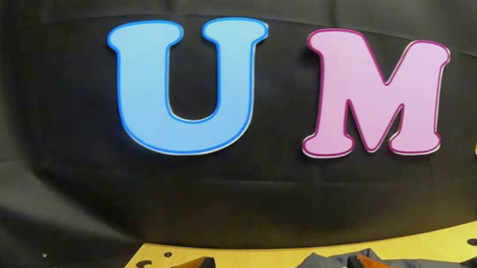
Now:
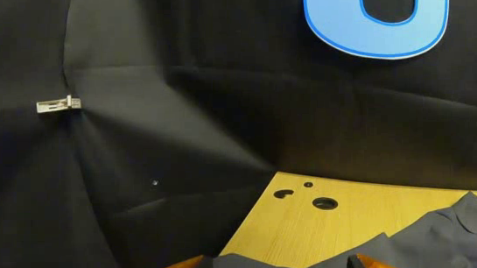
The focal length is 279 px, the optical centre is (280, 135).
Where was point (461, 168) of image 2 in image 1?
[306, 230]
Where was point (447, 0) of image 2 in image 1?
[252, 86]
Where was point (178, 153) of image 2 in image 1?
[54, 233]
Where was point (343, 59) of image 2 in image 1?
[160, 157]
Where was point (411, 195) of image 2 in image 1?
[261, 258]
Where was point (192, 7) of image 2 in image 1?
[43, 110]
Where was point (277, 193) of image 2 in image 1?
[139, 264]
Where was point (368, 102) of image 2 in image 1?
[191, 187]
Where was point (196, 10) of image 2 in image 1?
[46, 113]
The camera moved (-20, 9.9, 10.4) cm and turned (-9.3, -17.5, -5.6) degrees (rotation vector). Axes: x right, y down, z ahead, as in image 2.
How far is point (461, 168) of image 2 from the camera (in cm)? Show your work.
Match in image 1: (306, 230)
Lens distortion: too large to triangulate
Estimated depth ≈ 58.2 cm
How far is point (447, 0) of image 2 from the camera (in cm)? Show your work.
Match in image 1: (252, 86)
Lens distortion: too large to triangulate
Estimated depth ≈ 41.6 cm
